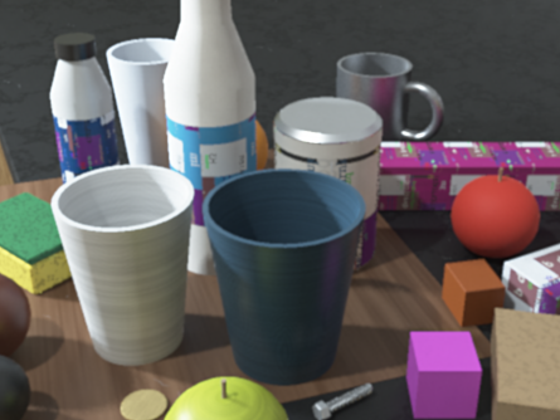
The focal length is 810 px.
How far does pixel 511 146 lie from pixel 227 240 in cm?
33.5

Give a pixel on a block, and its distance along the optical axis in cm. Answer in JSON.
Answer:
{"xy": [472, 292], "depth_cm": 51.1}

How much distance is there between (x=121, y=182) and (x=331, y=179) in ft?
0.43

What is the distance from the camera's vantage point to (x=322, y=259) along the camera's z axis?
16.74 inches

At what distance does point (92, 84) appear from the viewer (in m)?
0.61

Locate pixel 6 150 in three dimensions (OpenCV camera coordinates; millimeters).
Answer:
(-260, -57, 770)

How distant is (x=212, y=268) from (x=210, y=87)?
136 mm

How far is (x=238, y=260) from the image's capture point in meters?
0.43

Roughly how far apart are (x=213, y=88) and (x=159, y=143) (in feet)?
0.67

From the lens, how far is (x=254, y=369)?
18.70 inches

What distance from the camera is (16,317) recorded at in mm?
476

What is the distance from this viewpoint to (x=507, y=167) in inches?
25.12

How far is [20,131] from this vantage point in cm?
80.5

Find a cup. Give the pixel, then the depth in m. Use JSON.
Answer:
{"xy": [128, 262], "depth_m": 0.447}

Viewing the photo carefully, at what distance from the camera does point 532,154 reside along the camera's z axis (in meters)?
0.66

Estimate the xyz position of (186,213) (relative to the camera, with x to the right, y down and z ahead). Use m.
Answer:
(-0.053, 0.002, 0.460)

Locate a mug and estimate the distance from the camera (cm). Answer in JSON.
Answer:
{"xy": [388, 93], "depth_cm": 71.1}
